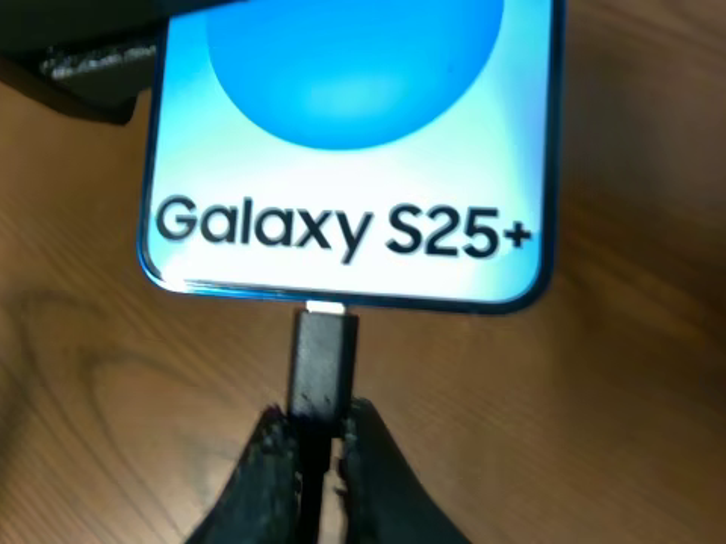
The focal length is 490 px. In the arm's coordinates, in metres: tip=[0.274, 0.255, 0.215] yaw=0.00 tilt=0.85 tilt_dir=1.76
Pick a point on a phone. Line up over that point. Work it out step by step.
Phone: at (350, 183)
Where the gripper would land: (305, 449)
Offset right in the image ≈ 0.014 m
Offset up in the image ≈ 0.040 m
Image right, in the arm's axes = (cos(yaw), sin(yaw)) = (cos(0.00), sin(0.00)) = (1.000, 0.000)
Image up, in the arm's axes = (-sin(yaw), cos(yaw)) = (0.000, 1.000)
Move = offset right × image right + offset up × image up = 0.014 × (1.000, 0.000) + 0.040 × (0.000, 1.000) = (0.014, 0.040) m
New position = tip + move = (0.274, 0.255) + (0.014, 0.040) = (0.288, 0.295) m
Length of the move = √(0.014² + 0.040²) = 0.042 m
Already lined up (within 0.02 m)? 0.042 ≥ 0.02, so no
